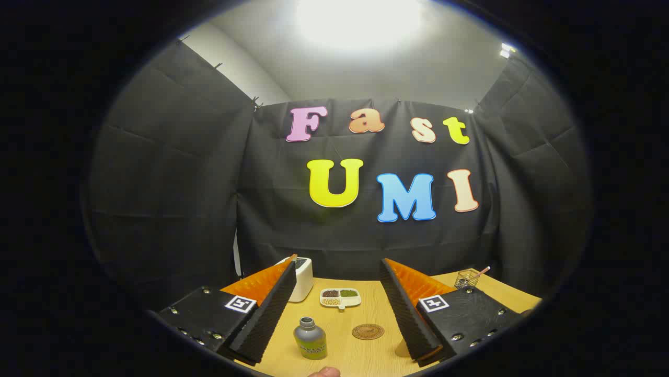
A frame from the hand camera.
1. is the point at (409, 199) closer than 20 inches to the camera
no
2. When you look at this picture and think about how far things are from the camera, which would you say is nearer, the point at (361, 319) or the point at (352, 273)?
the point at (361, 319)
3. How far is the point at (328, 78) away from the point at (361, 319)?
102.3 inches
